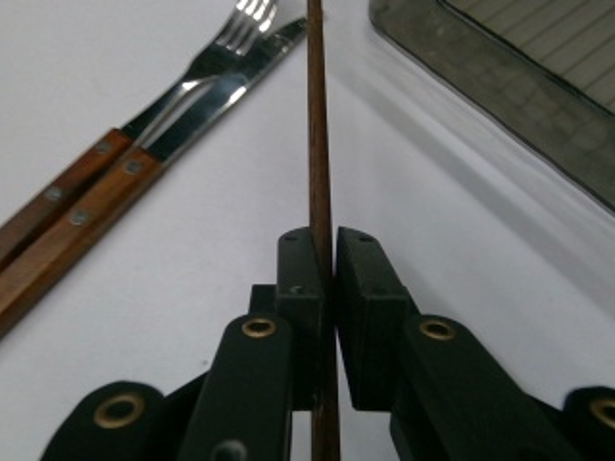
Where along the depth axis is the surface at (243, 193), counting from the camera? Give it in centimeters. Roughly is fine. 16 cm.
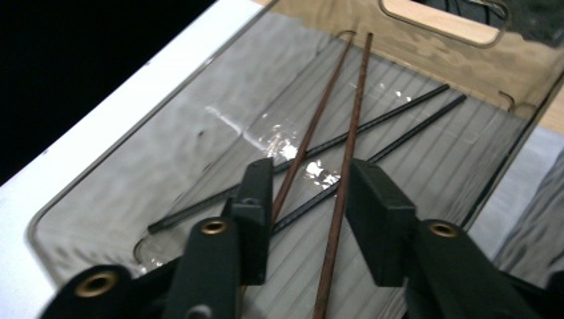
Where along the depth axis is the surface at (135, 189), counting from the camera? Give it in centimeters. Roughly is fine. 18 cm.
